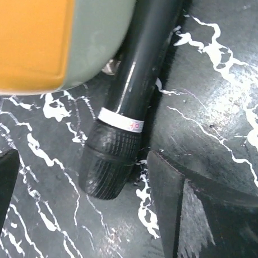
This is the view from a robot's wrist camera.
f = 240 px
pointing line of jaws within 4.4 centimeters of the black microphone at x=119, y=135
Yes.
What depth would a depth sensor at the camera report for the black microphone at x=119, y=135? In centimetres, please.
Roughly 18.2 centimeters.
